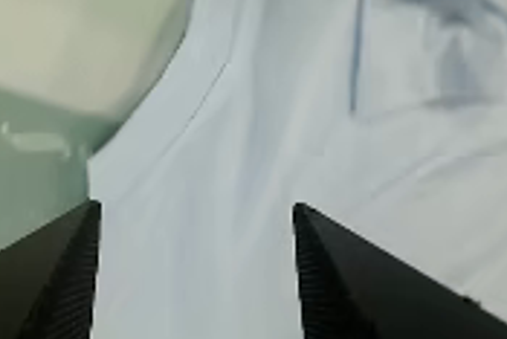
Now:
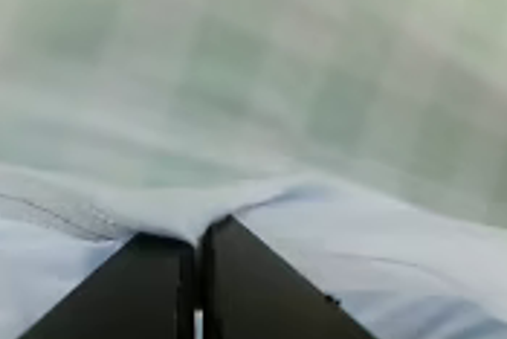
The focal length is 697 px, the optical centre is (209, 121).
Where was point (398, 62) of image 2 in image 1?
out of view
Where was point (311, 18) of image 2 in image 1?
out of view
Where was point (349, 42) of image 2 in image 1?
out of view
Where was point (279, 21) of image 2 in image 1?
out of view
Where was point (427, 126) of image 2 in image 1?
out of view
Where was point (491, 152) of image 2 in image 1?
out of view
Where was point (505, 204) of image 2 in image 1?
out of view
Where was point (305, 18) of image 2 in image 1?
out of view
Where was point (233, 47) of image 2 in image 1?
out of view
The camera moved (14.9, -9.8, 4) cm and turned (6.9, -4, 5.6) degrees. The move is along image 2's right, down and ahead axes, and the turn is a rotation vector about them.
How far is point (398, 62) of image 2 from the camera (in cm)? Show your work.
In image 1: out of view, so can't triangulate
Depth ≈ 37.9 cm
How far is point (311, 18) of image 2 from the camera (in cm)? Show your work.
In image 1: out of view, so can't triangulate
Depth ≈ 34.9 cm
